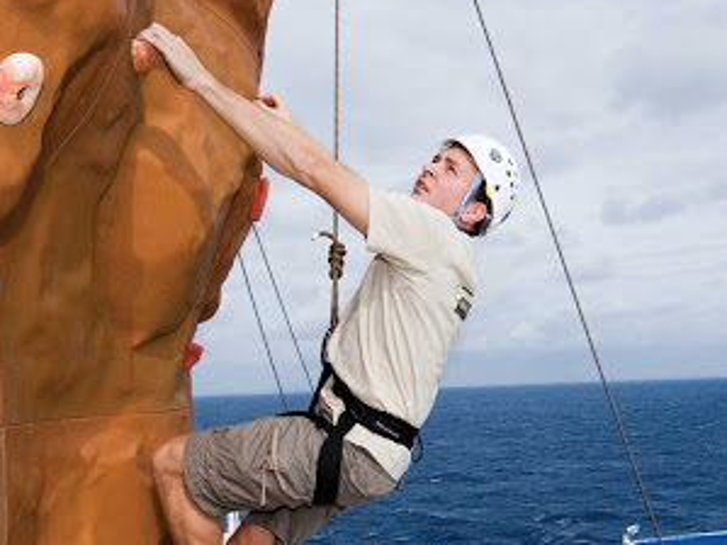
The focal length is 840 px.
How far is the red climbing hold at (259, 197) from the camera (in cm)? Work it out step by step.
Edges: (265, 177), (254, 223)
Physical size ≈ 26.4 cm
Apparent size = √((265 - 254)² + (223 - 177)²) = 47 px
Depth = focal length · physical size / apparent size = 840 · 26.4 / 47 = 471.8 cm
